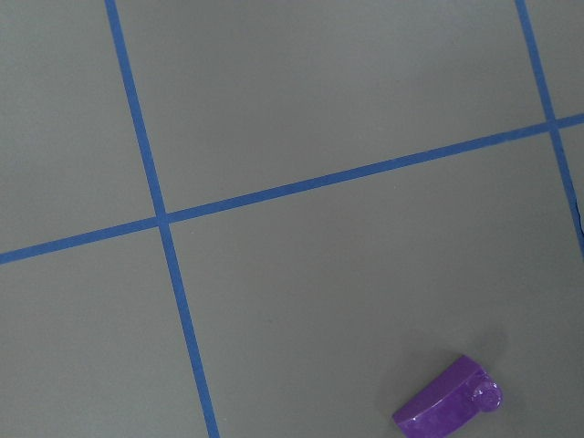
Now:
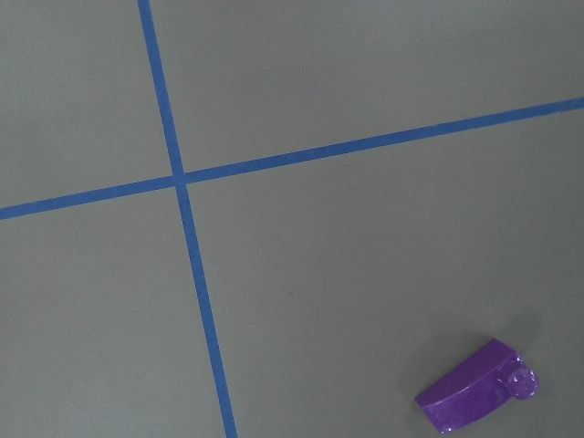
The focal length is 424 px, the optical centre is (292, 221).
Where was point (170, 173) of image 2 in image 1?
[153, 215]
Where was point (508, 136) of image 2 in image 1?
[462, 165]
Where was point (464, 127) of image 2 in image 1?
[421, 159]
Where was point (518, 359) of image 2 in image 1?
[484, 373]
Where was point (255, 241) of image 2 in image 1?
[234, 273]
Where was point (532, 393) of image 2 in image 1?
[497, 405]
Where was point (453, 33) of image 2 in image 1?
[406, 75]
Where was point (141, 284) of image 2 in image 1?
[130, 318]
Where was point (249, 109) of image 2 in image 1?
[224, 152]
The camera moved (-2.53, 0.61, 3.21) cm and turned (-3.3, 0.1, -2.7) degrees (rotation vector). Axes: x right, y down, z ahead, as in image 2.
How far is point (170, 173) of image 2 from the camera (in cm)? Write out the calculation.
Match in image 1: (153, 215)
Lens distortion: small
Without the rotation = (153, 215) rotated by (3.3, -0.1, 2.7) degrees = (153, 184)
Disparity in x = 153 - 170 = -17 px
Pixels from centre = 153 - 292 = -139 px
Depth = (focal length × move right - pixels from centre × move ahead) / disparity = (424 × (-2.53) - (-139) × 3.21) / (-17) = (-1072.72 - (-446.19)) / (-17) = -626.53 / (-17) = 36.9 cm
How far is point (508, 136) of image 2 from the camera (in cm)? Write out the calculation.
Match in image 1: (462, 165)
Lens distortion: small
Without the rotation = (462, 165) rotated by (3.3, -0.1, 2.7) degrees = (466, 148)
Disparity in x = 466 - 508 = -42 px
Pixels from centre = 466 - 292 = 174 px
Depth = (focal length × move right - pixels from centre × move ahead) / disparity = (424 × (-2.53) - 174 × 3.21) / (-42) = (-1072.72 - 558.54) / (-42) = -1631.26 / (-42) = 38.8 cm
